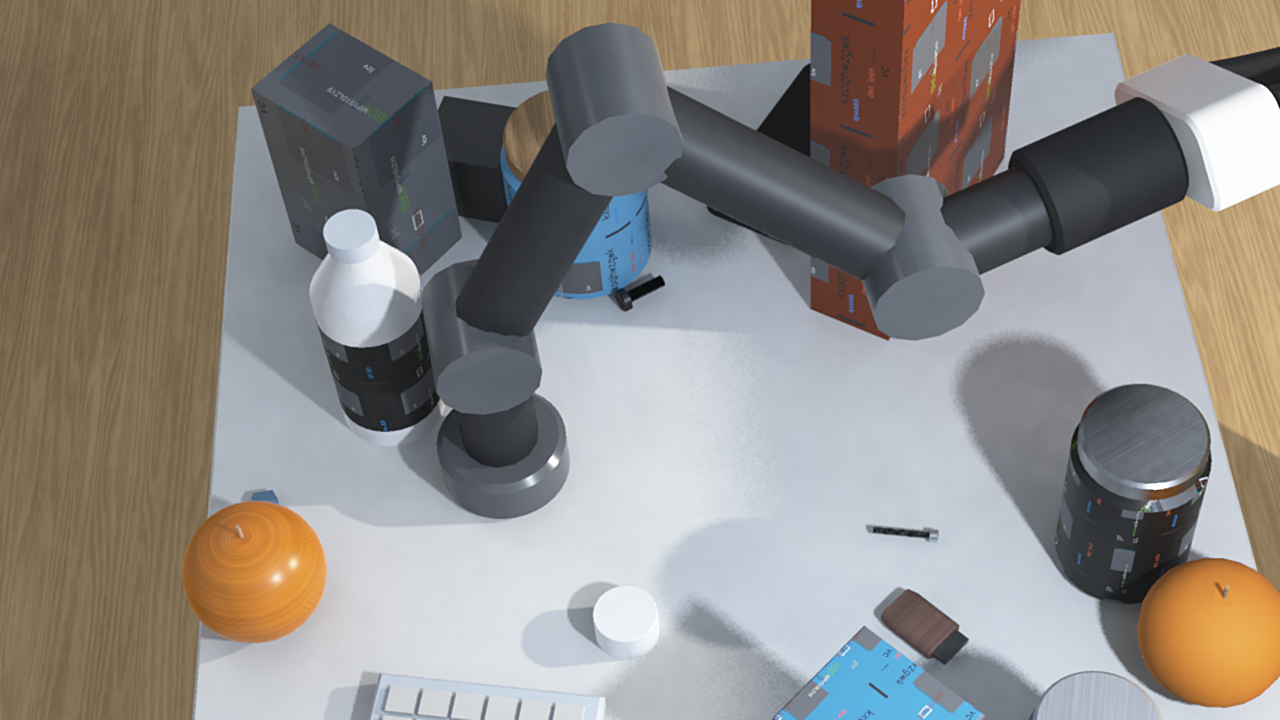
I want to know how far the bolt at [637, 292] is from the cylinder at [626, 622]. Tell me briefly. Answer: Straight line: 0.8 feet.
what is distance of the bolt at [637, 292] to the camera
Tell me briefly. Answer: Close to 4.6 feet.
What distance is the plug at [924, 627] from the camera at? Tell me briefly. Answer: Somewhere near 4.1 feet.
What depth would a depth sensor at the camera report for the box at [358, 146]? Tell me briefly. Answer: Somewhere near 4.3 feet.
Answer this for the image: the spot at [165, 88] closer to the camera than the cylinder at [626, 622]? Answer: No.
